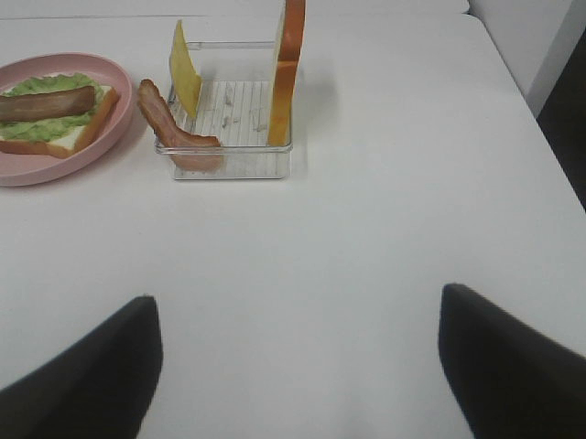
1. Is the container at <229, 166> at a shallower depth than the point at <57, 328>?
no
